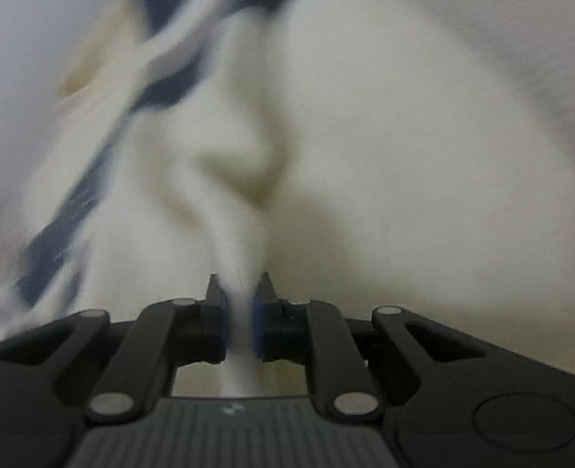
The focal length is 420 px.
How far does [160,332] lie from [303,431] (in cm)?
4.1

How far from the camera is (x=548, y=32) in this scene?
151mm

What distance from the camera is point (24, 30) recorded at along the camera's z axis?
36.18 inches

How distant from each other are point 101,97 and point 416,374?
460mm

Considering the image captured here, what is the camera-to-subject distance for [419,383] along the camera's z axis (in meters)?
0.067

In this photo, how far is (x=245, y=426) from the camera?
57mm

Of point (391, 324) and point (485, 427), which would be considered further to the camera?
point (391, 324)

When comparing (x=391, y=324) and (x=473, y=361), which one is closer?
(x=473, y=361)

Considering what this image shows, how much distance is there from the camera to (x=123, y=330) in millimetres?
87

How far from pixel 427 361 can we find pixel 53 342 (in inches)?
2.91

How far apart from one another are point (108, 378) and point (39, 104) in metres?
1.350

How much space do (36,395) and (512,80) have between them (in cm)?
18.9

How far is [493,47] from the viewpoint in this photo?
16.6 centimetres

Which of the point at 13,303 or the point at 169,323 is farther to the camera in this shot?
the point at 13,303

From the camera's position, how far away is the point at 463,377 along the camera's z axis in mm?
66

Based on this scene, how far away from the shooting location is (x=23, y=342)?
0.071m

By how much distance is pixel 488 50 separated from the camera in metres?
0.166

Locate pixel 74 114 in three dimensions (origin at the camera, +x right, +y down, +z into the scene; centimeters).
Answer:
(-26.5, -14.6, 46.2)

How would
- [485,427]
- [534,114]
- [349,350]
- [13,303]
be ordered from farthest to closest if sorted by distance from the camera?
[13,303], [534,114], [349,350], [485,427]

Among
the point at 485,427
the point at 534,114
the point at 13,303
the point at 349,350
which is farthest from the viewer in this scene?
the point at 13,303

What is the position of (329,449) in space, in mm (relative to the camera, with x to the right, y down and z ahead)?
(6, 30, 53)

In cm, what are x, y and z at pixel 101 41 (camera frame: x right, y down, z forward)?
(-24.0, -25.1, 47.2)

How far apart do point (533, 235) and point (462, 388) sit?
0.087 meters
